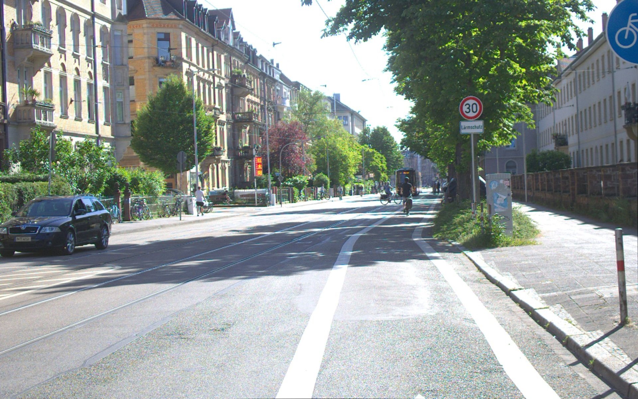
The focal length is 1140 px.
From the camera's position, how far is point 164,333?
11.9m

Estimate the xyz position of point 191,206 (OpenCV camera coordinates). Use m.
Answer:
(-7.17, 0.62, 65.11)

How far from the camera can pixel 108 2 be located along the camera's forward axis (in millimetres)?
70758

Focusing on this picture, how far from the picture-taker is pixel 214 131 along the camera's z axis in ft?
257

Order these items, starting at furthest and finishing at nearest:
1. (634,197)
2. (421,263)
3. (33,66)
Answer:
(33,66), (634,197), (421,263)

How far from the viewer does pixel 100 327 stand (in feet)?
41.8

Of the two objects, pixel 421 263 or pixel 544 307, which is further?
pixel 421 263

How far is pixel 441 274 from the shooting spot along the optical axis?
18.5 meters

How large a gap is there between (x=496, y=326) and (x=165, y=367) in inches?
165

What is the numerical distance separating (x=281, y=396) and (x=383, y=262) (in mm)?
12605

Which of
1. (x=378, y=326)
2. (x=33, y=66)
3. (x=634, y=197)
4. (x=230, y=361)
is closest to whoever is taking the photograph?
(x=230, y=361)

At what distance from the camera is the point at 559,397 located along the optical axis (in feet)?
27.3

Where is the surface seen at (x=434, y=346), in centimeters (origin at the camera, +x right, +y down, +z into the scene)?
(111, 142, 1076)

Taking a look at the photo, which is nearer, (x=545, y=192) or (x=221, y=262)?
(x=221, y=262)

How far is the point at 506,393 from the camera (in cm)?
854

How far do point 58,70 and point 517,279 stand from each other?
4904 centimetres

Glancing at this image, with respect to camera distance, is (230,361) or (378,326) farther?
(378,326)

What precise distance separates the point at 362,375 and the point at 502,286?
26.4 feet

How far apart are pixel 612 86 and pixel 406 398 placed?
72.0 metres

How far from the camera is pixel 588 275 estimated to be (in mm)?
16486

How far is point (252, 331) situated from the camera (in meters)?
11.9

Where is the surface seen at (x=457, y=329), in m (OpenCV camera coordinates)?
(1.48, 1.40, 11.93)

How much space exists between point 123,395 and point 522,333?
4.82 m
